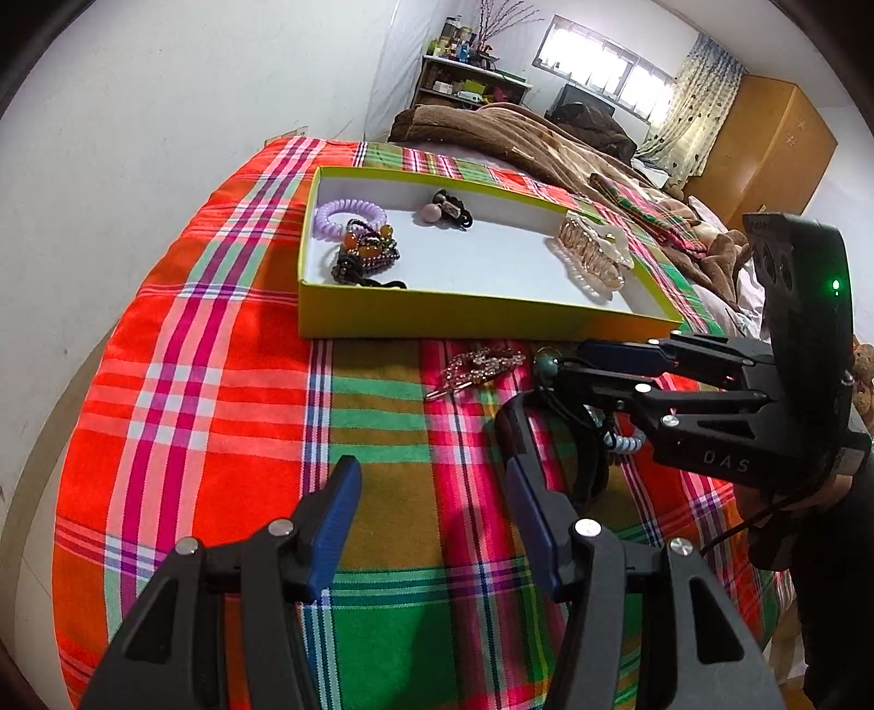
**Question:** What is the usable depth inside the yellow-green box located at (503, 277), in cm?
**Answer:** About 3.0 centimetres

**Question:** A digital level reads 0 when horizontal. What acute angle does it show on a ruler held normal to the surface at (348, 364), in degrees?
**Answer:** About 90°

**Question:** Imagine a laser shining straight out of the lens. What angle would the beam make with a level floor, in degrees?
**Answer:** About 48°

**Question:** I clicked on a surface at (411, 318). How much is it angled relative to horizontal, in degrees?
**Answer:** About 89°

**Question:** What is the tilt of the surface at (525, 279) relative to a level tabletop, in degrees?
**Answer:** About 2°

